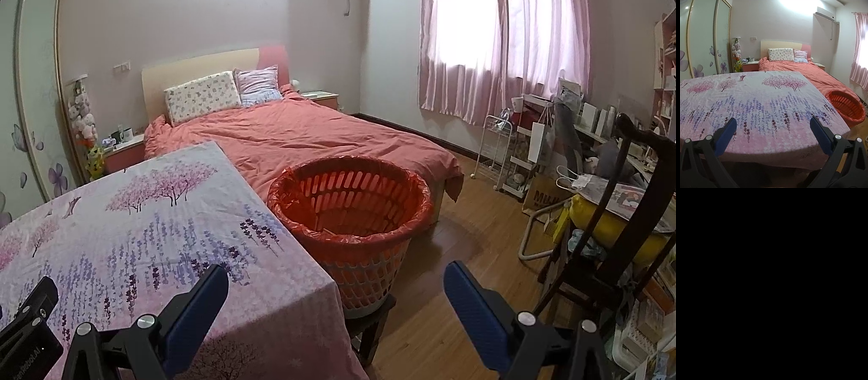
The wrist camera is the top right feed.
> the camera and the basket at (846, 107) less than 1.1 m apart?
[A] Yes
[B] No
A
> By how much does the camera's distance to the spot at (750, 59) exceed its distance to the spot at (788, 156)?
[A] 3.8 m
[B] 1.1 m
[C] 2.0 m
C
> In three-dimensional space, how far apart are the basket at (846, 107) and the spot at (750, 59)?
[A] 2.3 m
[B] 1.3 m
A
> closer one? the spot at (770, 30) / the spot at (750, 136)
[A] the spot at (770, 30)
[B] the spot at (750, 136)
B
> Guess how far the spot at (784, 146) is from the lens.
[A] 1.0 m
[B] 0.2 m
[C] 0.6 m
[D] 0.3 m
B
> How far back from the lens is the spot at (797, 38)?
[A] 8.0 m
[B] 4.2 m
[C] 2.2 m
C
> How far away does the spot at (834, 72) sit from the point where this was shot?
[A] 6.5 m
[B] 4.1 m
[C] 2.7 m
C
> Please determine how far apart the spot at (788, 156) and the spot at (750, 136) are. Give it in meters. A rough figure will do.
0.1 m.
